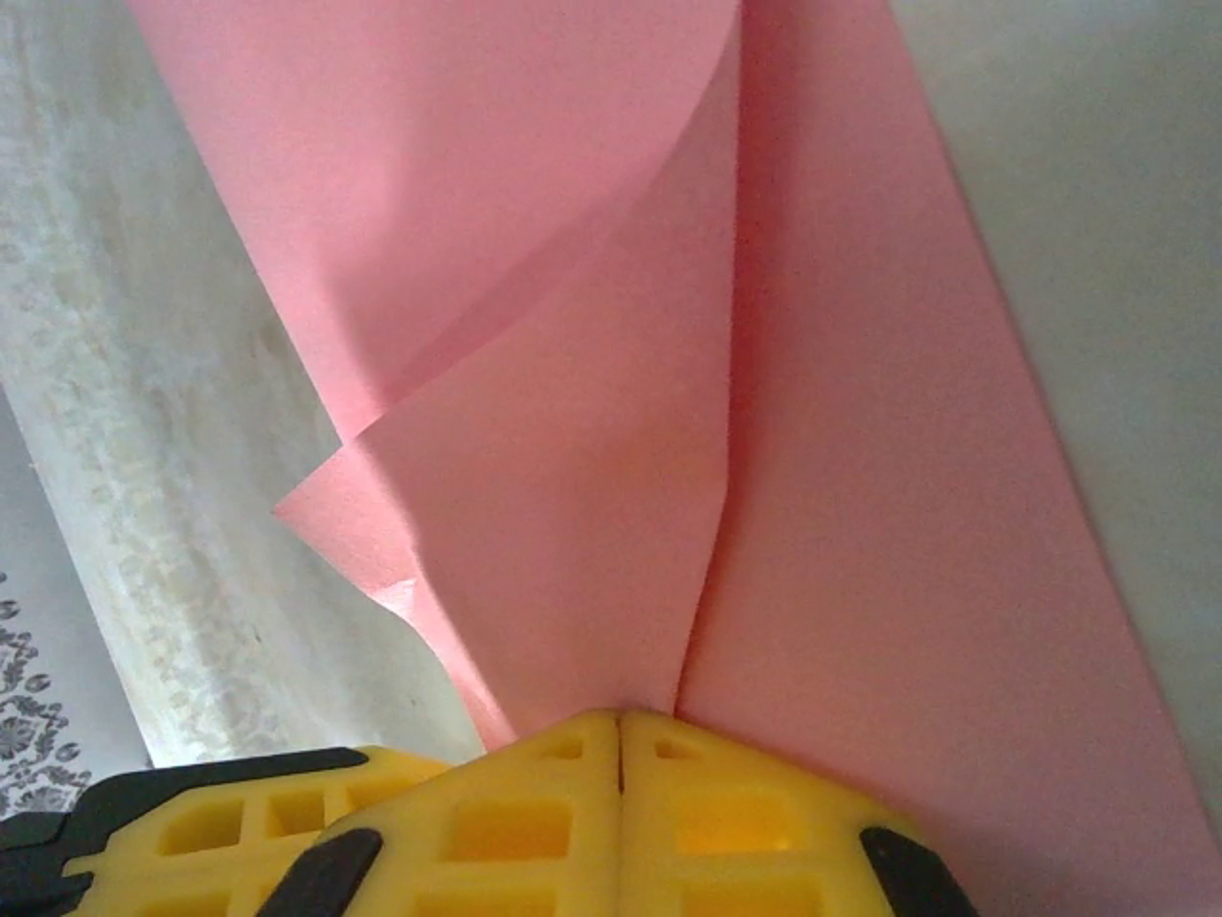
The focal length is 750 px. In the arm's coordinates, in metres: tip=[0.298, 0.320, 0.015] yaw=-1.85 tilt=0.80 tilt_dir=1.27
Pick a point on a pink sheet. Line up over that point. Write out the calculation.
Pink sheet: at (482, 195)
Where the gripper would land: (639, 733)
Gap right in the picture ≈ -0.021 m
Gap up in the picture ≈ 0.064 m
Picture right, in the arm's axes = (cos(yaw), sin(yaw)) = (cos(-1.85), sin(-1.85)) = (-0.276, -0.961)
Picture up, in the arm's axes = (-sin(yaw), cos(yaw)) = (0.961, -0.276)
Move = gap right × picture right + gap up × picture up = -0.021 × (-0.276, -0.961) + 0.064 × (0.961, -0.276) = (0.067, 0.003) m
New position = tip + move = (0.298, 0.320) + (0.067, 0.003) = (0.365, 0.323) m
Distance to move = √(0.067² + 0.003²) = 0.067 m
Already lined up (within 0.02 m)? 0.067 ≥ 0.02, so no
